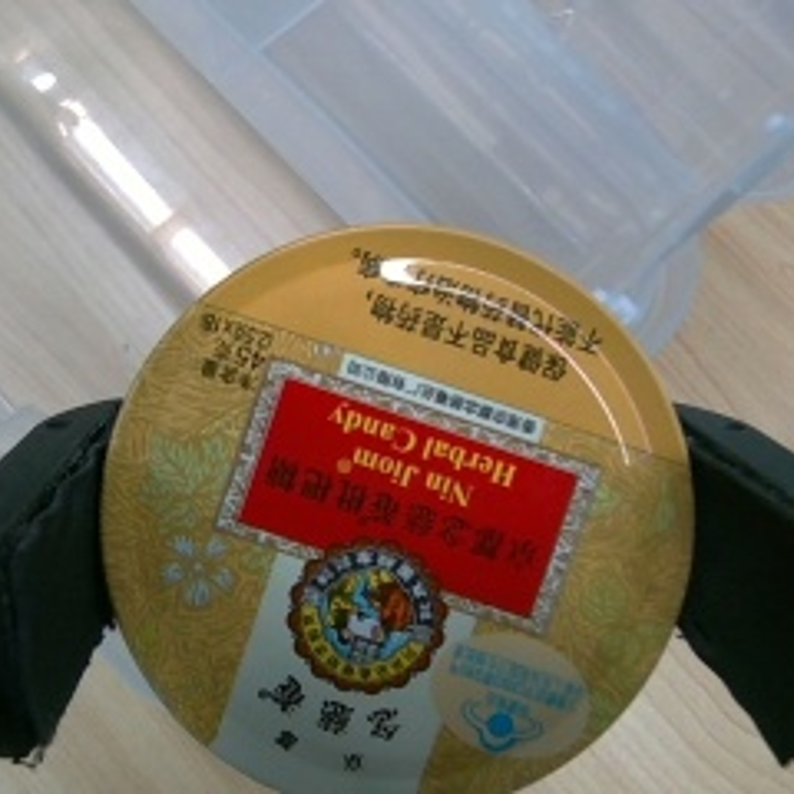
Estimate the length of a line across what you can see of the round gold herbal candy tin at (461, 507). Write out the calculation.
Physical size ≈ 6.6 cm
Edges: (104, 507), (689, 507)
Size in the image = 689 − 104 = 585 px
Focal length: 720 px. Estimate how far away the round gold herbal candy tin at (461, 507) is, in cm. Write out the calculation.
Depth = focal length × physical size / size in the image = 720 × 6.6 / 585 = 8.1 cm
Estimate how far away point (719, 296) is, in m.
0.300
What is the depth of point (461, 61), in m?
0.310
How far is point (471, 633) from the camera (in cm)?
8.0
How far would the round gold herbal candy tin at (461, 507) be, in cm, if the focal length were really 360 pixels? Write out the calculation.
Depth = focal length × physical size / size in the image = 360 × 6.6 / 585 = 4.1 cm
